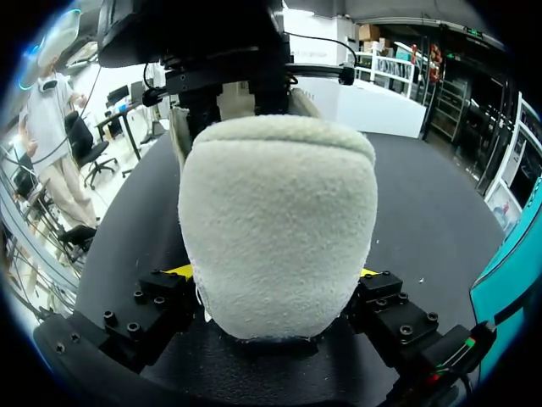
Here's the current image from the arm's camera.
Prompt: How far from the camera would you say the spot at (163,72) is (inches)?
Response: 49.9 inches

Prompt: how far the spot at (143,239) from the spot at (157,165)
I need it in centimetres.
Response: 15.4 centimetres

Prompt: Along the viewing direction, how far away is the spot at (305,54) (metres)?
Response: 2.977 metres

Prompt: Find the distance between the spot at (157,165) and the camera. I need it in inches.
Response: 9.8 inches

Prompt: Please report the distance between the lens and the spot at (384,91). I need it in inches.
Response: 17.1 inches

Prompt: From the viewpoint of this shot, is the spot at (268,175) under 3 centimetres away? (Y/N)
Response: N

